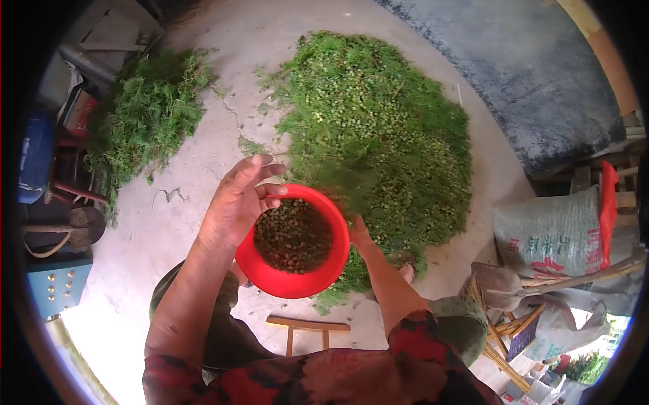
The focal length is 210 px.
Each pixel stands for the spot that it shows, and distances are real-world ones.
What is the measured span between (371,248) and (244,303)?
532 mm

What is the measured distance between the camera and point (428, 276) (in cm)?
79.6

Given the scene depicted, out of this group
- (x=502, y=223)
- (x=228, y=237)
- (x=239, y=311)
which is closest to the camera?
(x=228, y=237)

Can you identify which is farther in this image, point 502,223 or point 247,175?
point 502,223

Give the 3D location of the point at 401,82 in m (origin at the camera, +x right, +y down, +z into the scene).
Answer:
(0.272, -0.492, 0.748)

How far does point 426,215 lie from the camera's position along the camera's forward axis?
769 mm

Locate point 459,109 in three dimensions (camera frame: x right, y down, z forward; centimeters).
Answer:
(59.0, -43.3, 81.4)

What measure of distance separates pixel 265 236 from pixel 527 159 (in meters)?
1.587

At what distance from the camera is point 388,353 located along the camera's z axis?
0.236m

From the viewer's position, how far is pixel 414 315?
0.296 meters

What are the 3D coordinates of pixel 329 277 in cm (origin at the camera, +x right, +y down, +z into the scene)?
(-1.8, 19.0, 48.1)

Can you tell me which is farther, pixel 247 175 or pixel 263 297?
pixel 263 297

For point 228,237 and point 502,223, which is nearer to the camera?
point 228,237

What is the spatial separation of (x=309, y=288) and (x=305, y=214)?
204mm

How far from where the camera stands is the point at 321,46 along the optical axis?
0.741m

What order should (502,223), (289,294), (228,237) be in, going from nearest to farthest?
1. (228,237)
2. (289,294)
3. (502,223)

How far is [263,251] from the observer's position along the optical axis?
55.6 centimetres

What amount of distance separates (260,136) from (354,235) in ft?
1.667

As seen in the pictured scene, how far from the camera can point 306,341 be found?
0.641 meters

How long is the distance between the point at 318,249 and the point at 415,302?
31.7 centimetres

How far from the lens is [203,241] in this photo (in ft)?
0.698

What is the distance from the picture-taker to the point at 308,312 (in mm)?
691

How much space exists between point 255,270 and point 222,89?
0.756 meters
